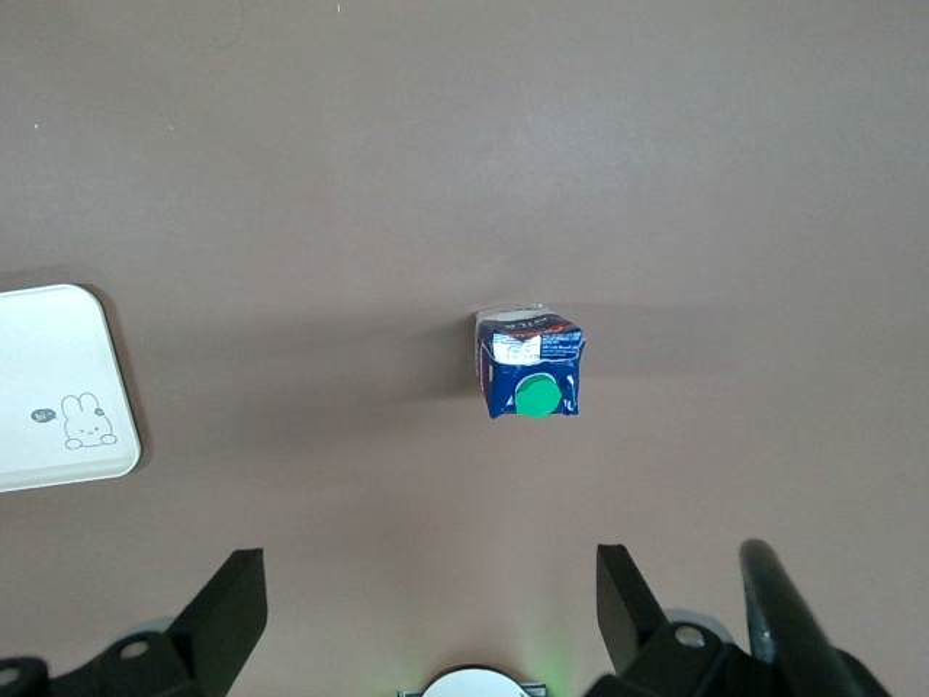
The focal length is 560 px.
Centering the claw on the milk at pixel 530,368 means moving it 5.6 cm to the right and 2.1 cm up.
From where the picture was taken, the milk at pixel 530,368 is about 39.3 cm away.
